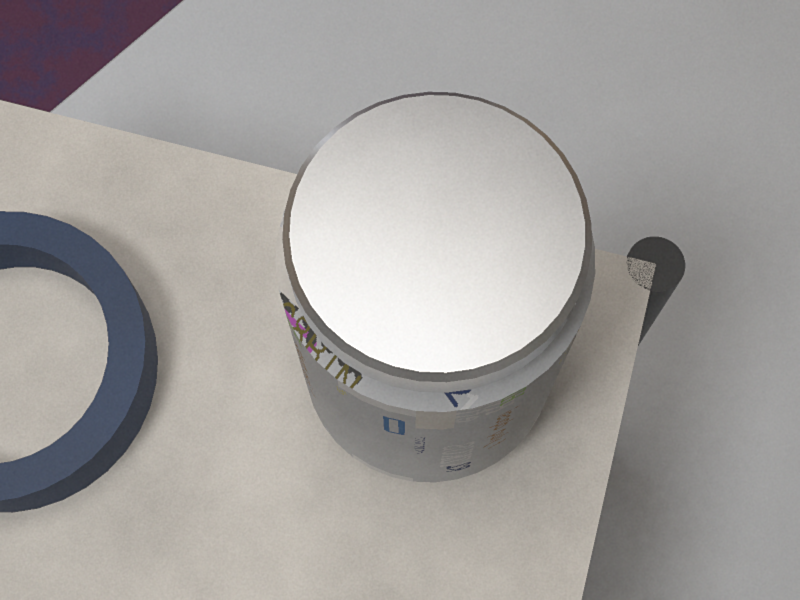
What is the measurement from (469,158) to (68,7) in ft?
4.59

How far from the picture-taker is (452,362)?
12.50 inches

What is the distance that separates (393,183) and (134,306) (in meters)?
0.14

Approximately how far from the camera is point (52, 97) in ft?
5.20

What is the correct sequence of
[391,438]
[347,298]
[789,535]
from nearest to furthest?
[347,298] → [391,438] → [789,535]

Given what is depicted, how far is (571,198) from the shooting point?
330 mm

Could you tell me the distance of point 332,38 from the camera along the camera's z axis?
80.4 cm

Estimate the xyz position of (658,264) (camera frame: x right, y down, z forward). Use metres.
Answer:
(0.093, -0.013, 0.467)

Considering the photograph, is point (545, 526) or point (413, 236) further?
point (545, 526)

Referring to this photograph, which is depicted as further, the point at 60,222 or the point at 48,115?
the point at 48,115

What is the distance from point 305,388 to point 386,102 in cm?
14.4

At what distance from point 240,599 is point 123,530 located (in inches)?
1.83

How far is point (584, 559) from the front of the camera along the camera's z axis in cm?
43.6

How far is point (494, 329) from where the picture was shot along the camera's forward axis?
320mm

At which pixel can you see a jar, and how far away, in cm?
[434,280], 32.4 cm

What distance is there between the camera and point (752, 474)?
72.2 cm

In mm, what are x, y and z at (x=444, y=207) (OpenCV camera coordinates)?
(11, -23, 330)

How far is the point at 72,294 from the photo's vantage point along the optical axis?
1.524 ft
